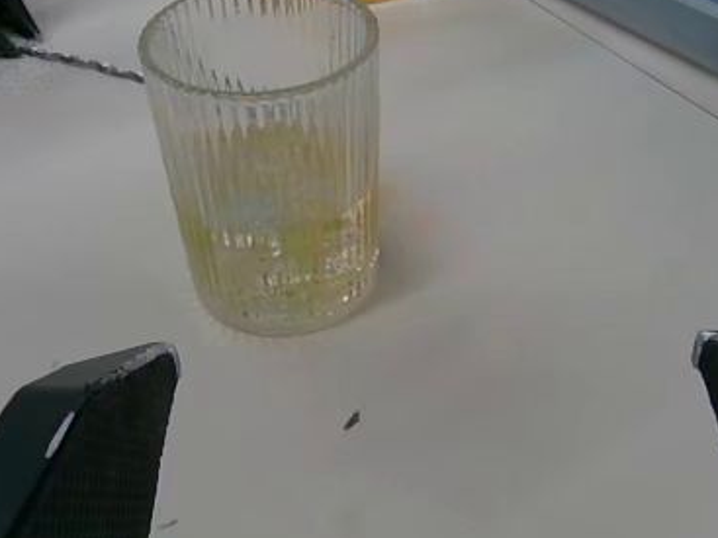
(1) Please report the distance between the lens and point (241,319). [metres] Answer in JSON.
Solution: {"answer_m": 0.256}
(2) I'd like the distance from the camera to point (335,12). [metres] Answer in JSON.
Solution: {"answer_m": 0.242}
(3) distance point (329,118) and point (538,79)
[metres] Answer in JSON.
Solution: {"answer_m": 0.199}
(4) Point (458,353) and point (538,79): how much farther off is the second one in metres? Answer in JSON.
Solution: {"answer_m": 0.126}
(5) For this image, is point (241,22) less than 0.6 m away from the camera? Answer in JSON.
Solution: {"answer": true}
(6) For this image, determine the depth of point (4,24). [metres] Answer in JSON.
Solution: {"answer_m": 0.392}
(7) Give the depth of point (329,118) relative to the camera. [metres] Answer in JSON.
Solution: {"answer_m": 0.209}
(8) What is the direct line distance between point (241,319) and point (241,22) in metres? Answer in JSON.
Solution: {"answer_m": 0.095}
